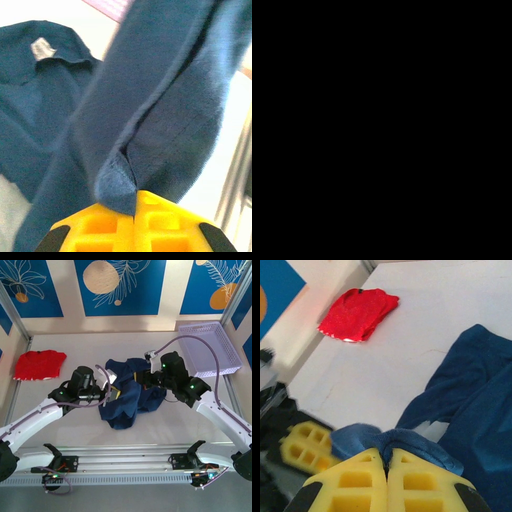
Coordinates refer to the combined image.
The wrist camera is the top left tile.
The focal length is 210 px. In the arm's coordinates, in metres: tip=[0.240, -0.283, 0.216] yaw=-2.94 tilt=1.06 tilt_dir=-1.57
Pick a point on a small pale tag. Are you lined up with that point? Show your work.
Small pale tag: pixel (42, 48)
Going straight down, the gripper lands at: (84, 234)
Gap right in the picture ≈ -0.108 m
Gap up in the picture ≈ 0.291 m
Picture right, in the arm's axes = (cos(yaw), sin(yaw)) = (cos(-2.94), sin(-2.94)) = (-0.980, -0.200)
Picture up, in the arm's axes = (-sin(yaw), cos(yaw)) = (0.200, -0.980)
Move = gap right × picture right + gap up × picture up = -0.108 × (-0.980, -0.200) + 0.291 × (0.200, -0.980) = (0.164, -0.264) m
Target = tip + move = (0.240, -0.283) + (0.164, -0.264) = (0.404, -0.547) m
Distance to move = √(0.164² + (-0.264)²) = 0.311 m
Lined up (within 0.02 m)? 0.311 ≥ 0.02, so no
